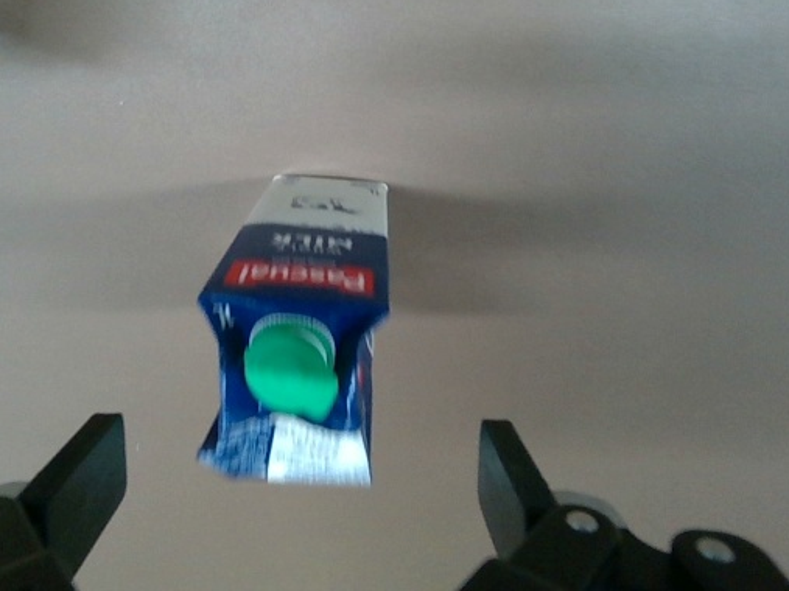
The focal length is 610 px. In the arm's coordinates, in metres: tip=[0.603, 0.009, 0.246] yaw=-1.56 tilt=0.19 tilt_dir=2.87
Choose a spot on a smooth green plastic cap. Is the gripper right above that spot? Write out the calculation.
Smooth green plastic cap: at (294, 363)
Spot straight below the gripper: (318, 368)
Gap right in the image ≈ -0.009 m
Gap up in the image ≈ 0.001 m
Image right, in the arm's axes = (cos(yaw), sin(yaw)) = (cos(-1.56), sin(-1.56)) = (0.011, -1.000)
Image up, in the arm's axes = (-sin(yaw), cos(yaw)) = (1.000, 0.011)
Move = gap right × image right + gap up × image up = -0.009 × (0.011, -1.000) + 0.001 × (1.000, 0.011) = (0.001, 0.009) m
Target = tip + move = (0.603, 0.009) + (0.001, 0.009) = (0.604, 0.018) m
Length of the move = √(0.001² + 0.009²) = 0.009 m
Lined up (within 0.02 m)? 0.009 < 0.02, so yes
